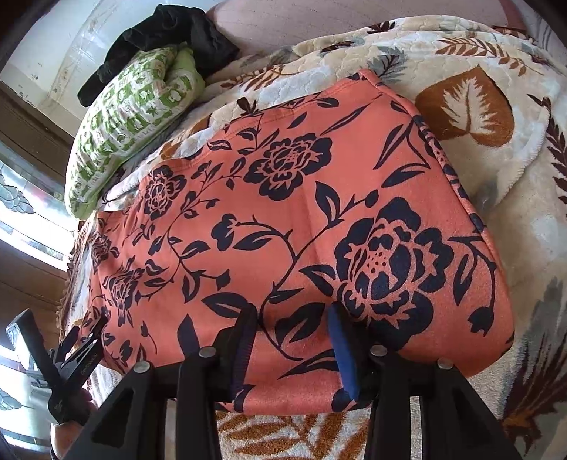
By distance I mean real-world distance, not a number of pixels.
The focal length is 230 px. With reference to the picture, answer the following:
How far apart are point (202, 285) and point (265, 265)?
0.05 m

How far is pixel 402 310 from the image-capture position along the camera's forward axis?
0.259ft

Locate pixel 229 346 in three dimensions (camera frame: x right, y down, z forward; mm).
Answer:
(-21, 45, 78)

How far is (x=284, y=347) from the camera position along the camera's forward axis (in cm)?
10.8

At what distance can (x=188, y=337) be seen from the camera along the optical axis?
13.2 cm

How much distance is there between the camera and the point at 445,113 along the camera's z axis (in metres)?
0.16

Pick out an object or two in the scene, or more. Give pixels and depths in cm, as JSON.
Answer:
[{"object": "coral floral garment", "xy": [286, 224], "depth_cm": 14.6}]

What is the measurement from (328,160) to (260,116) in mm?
118

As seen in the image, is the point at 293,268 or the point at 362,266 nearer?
the point at 362,266

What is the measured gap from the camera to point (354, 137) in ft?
0.47

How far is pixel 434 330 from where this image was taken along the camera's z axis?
0.07 meters

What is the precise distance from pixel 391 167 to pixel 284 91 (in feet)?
0.72

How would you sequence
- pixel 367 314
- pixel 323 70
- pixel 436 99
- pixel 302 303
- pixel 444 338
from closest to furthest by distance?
pixel 444 338
pixel 367 314
pixel 302 303
pixel 436 99
pixel 323 70

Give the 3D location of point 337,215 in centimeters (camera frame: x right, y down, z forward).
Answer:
(3.1, -0.8, 13.0)

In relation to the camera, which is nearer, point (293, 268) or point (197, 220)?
point (293, 268)

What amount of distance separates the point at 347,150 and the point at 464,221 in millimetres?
90

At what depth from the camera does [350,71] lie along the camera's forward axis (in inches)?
8.96

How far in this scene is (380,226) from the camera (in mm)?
103
